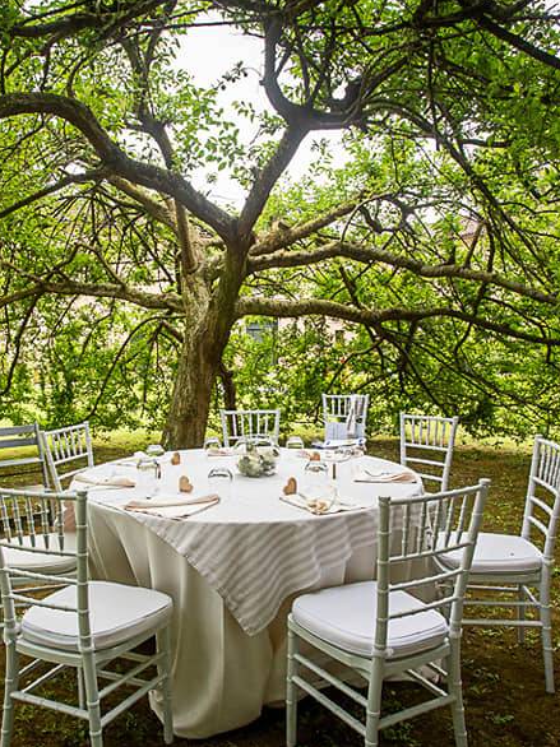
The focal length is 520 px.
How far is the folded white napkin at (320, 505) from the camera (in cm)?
246.2
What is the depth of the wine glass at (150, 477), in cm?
309.6
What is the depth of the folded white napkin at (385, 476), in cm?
301.8
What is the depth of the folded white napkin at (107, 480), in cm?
296.5
